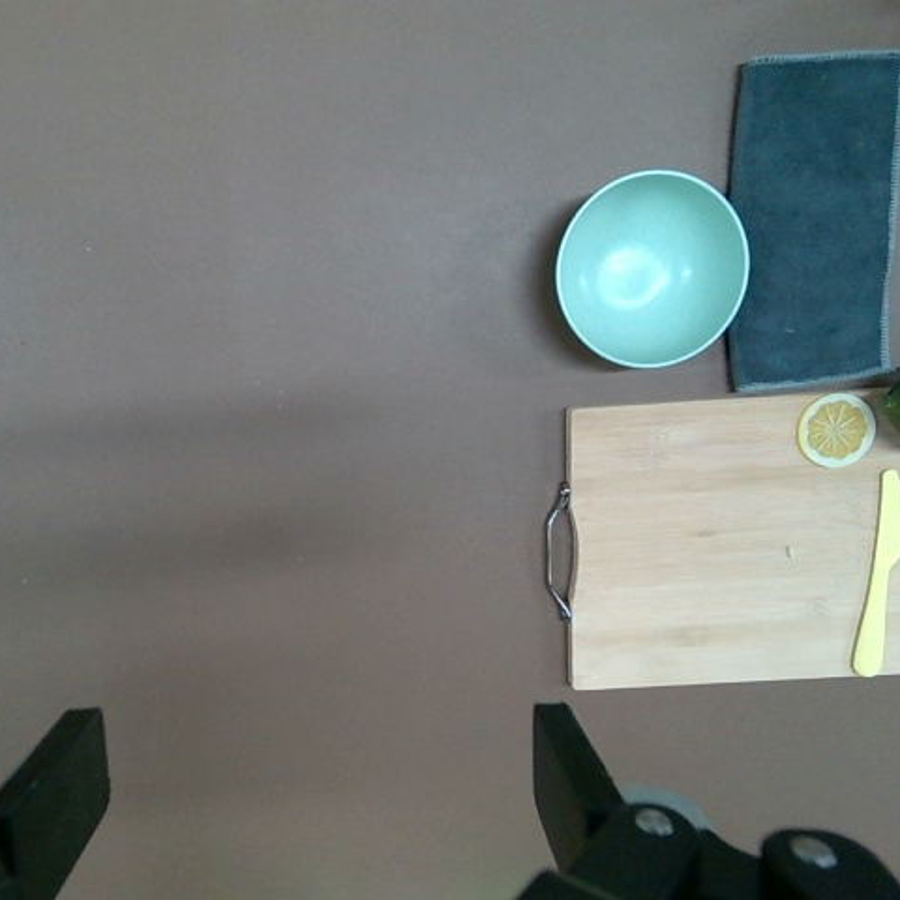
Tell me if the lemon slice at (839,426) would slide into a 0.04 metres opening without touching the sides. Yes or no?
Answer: no
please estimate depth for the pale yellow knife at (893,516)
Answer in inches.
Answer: Approximately 22 inches.
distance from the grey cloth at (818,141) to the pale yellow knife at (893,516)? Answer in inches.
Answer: They're about 12 inches apart.
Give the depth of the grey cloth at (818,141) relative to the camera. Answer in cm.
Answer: It's 53 centimetres away.
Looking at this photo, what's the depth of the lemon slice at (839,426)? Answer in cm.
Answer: I'd estimate 56 centimetres.
